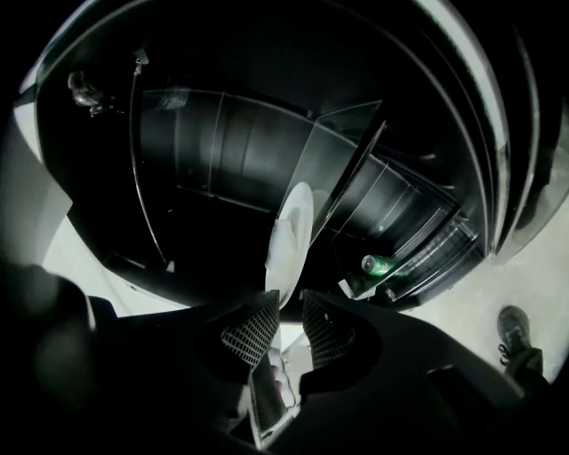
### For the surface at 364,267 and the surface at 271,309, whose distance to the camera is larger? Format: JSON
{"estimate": "surface at 364,267"}

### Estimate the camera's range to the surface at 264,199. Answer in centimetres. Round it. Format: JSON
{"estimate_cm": 36}

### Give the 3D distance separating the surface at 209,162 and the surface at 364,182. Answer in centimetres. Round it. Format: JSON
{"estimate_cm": 41}

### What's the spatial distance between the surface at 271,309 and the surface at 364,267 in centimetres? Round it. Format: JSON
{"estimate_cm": 35}

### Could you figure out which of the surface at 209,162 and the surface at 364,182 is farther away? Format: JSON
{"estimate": "surface at 364,182"}

